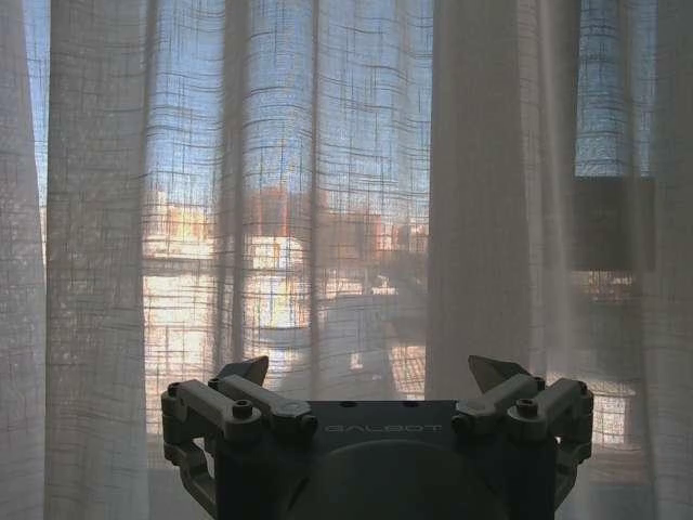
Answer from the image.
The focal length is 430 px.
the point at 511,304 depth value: 16 ft
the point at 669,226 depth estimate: 16 ft
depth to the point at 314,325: 15 ft
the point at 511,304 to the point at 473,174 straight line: 5 ft
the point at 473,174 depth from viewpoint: 16 ft
